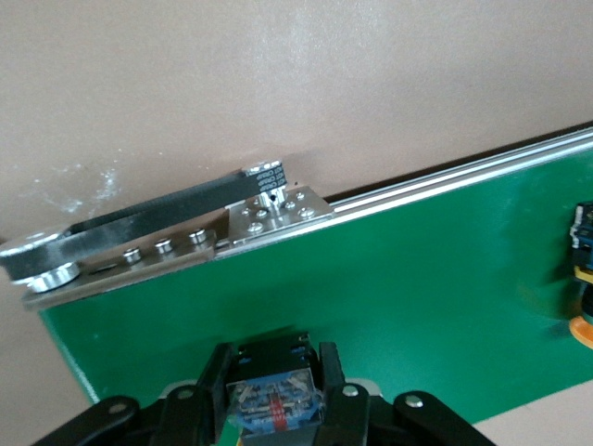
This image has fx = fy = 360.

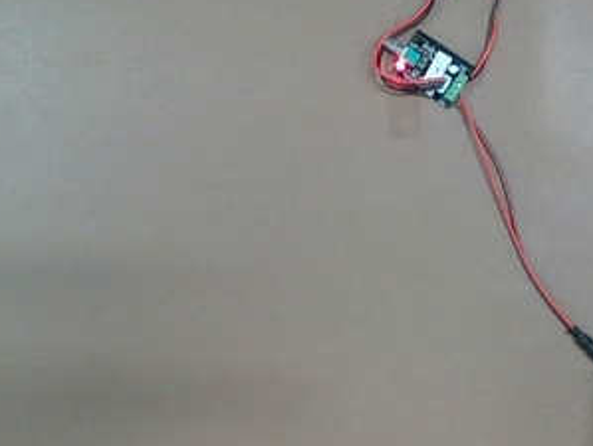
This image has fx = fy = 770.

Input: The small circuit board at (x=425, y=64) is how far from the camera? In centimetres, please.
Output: Maybe 54.2 cm.
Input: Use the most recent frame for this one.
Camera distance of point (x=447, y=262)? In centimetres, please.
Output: I'd estimate 56.0 cm.
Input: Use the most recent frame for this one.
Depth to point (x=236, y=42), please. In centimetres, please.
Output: It's about 56.4 cm away.
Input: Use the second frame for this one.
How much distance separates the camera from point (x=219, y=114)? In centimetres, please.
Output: It's about 56.9 cm away.
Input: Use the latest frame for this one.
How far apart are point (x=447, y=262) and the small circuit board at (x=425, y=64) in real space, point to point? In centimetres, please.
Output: Just about 14.3 cm.
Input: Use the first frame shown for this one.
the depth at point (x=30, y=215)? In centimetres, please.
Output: The depth is 19.6 cm.
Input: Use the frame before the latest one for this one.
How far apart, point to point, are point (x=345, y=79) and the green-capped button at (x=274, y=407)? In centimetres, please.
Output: Around 17.4 cm.
